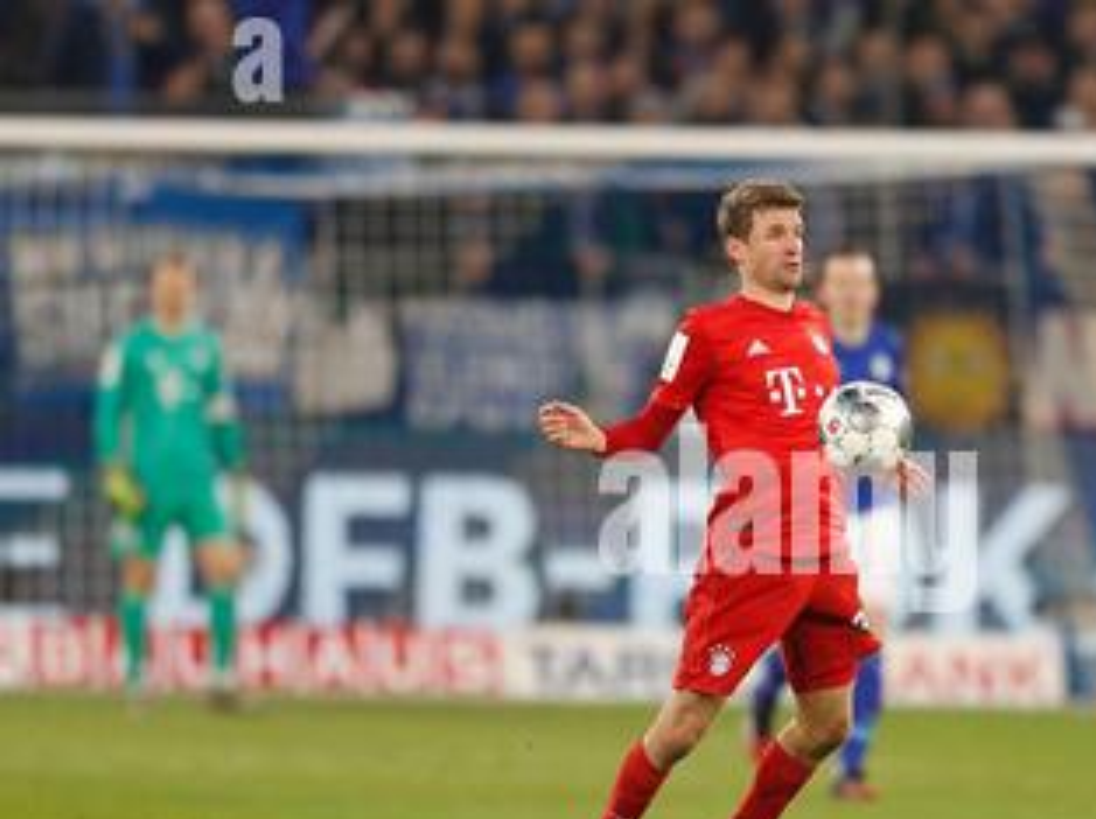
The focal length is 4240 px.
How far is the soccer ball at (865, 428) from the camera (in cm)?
1263.3
